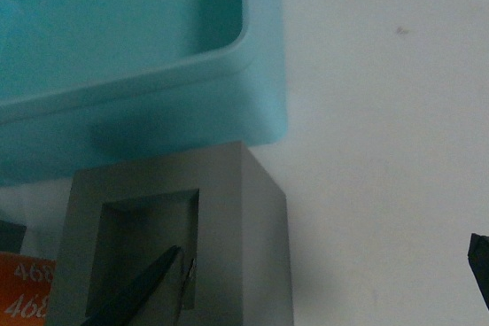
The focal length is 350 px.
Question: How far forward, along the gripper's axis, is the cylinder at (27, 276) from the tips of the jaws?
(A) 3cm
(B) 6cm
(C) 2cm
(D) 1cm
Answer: B

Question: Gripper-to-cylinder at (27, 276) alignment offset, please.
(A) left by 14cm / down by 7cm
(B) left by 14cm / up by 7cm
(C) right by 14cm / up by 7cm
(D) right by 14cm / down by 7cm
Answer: A

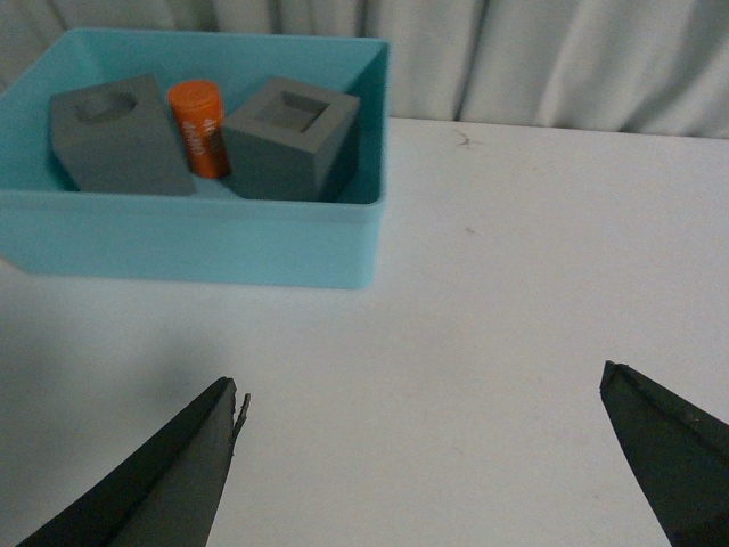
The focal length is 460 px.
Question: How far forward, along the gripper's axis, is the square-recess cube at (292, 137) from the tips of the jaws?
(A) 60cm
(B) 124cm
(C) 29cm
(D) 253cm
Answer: C

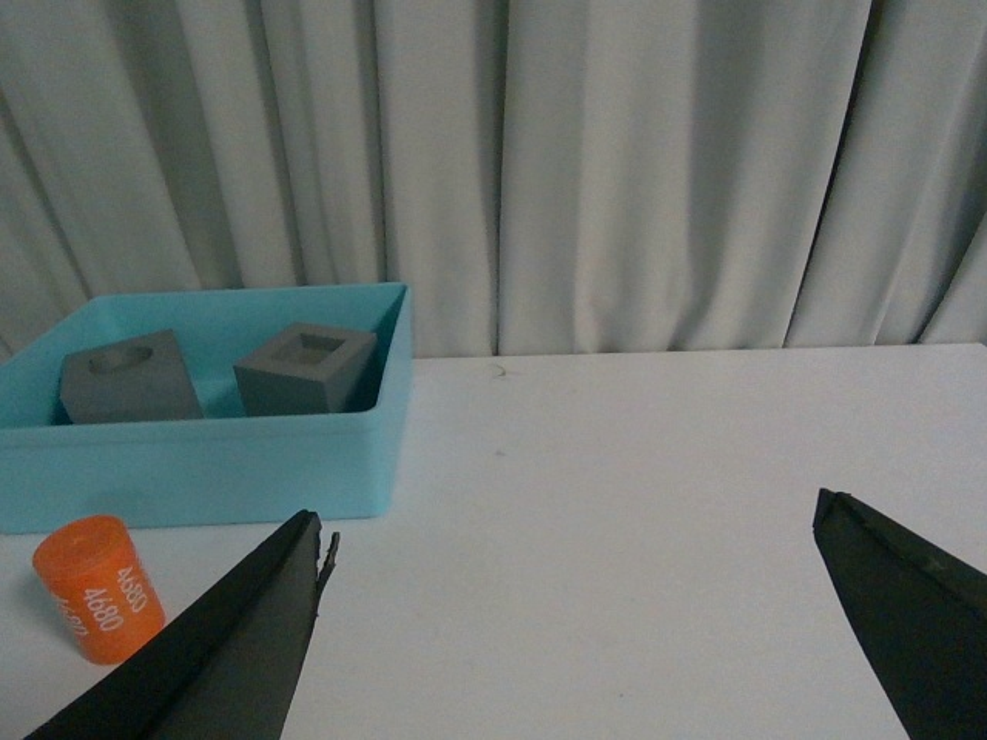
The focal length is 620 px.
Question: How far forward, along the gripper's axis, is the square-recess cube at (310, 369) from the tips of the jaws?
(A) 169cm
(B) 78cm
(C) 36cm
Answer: C

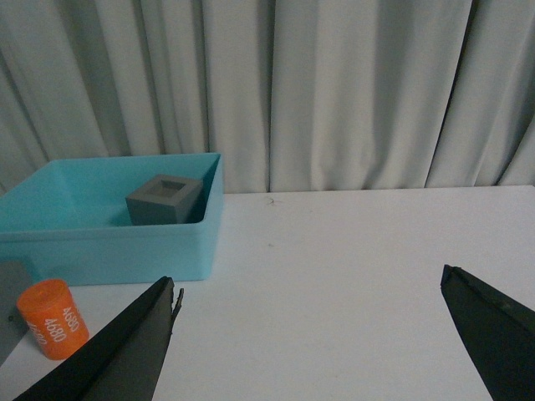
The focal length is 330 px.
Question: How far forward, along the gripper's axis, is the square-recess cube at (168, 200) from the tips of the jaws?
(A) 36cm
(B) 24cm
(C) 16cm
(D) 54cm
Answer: A

